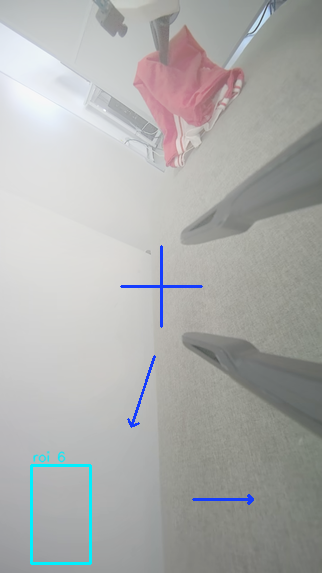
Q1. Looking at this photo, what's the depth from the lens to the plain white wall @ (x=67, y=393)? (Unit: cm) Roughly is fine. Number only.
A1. 35

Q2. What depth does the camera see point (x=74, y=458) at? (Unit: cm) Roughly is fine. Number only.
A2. 31

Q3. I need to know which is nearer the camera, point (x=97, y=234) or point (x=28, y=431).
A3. point (x=28, y=431)

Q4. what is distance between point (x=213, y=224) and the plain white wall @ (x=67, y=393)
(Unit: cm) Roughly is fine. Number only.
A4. 37

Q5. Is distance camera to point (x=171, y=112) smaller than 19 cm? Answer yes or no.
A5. no

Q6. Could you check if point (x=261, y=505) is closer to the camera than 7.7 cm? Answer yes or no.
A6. no

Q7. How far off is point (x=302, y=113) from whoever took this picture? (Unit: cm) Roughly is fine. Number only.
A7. 20

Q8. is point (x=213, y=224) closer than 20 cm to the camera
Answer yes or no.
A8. yes

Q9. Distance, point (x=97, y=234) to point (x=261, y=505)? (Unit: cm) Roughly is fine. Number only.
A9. 63

